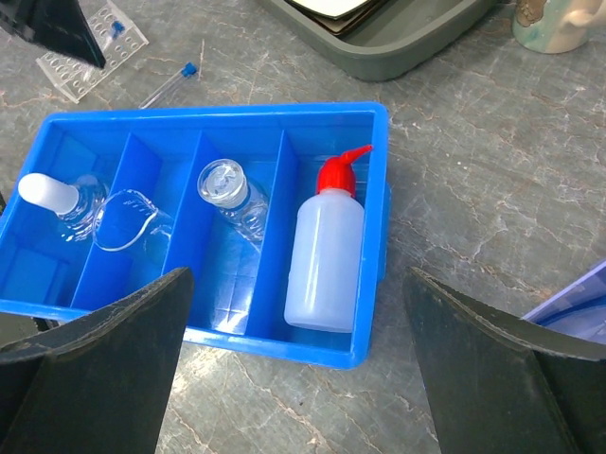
Horizontal position check: is the white stopper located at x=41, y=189 right or left of the white squeeze bottle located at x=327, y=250 in the image?
Answer:
left
Advancing 20cm: do the gripper fingertips stop short of the white squeeze bottle? Return a boolean.
Answer:
False
